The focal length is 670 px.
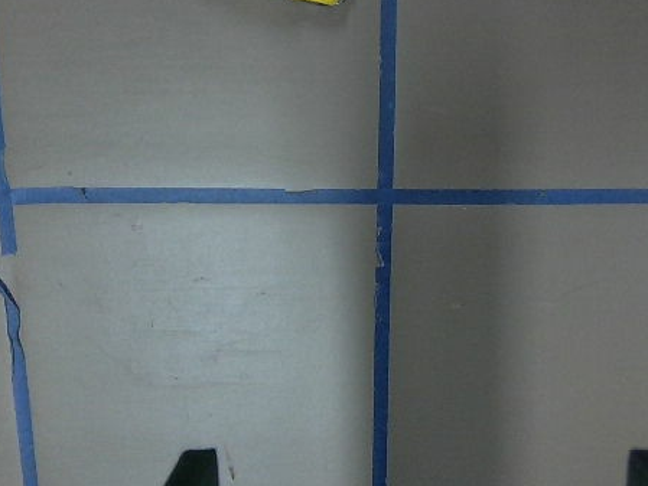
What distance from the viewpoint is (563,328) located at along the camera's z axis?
450 mm

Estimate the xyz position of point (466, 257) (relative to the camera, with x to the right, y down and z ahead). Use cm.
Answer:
(9.5, 1.0, 44.0)

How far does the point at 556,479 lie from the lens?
18.74 inches

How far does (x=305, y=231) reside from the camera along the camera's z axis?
43.8 centimetres

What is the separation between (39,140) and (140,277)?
0.106m

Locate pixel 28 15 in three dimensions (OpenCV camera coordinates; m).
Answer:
(-0.178, -0.138, 0.411)

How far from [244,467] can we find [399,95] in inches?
10.93

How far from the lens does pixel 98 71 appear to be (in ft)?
1.371

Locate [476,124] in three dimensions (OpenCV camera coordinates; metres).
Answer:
(0.097, -0.075, 0.419)

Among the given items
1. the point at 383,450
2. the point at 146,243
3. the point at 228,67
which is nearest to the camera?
the point at 228,67

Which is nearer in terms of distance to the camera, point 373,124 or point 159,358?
point 373,124

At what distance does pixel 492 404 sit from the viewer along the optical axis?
0.464 metres

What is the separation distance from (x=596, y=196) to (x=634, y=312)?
0.283ft

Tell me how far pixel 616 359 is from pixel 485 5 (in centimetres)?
25.5

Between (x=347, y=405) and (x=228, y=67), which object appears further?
(x=347, y=405)

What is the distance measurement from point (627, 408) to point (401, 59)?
0.947 feet

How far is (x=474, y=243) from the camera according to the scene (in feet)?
1.435

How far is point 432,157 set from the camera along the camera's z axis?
1.393 ft

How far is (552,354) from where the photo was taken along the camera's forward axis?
45.4 cm

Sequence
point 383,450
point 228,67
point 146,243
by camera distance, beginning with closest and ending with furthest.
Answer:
point 228,67
point 146,243
point 383,450

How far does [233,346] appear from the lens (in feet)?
1.501

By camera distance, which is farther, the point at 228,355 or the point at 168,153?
the point at 228,355

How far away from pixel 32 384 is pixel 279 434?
0.170m
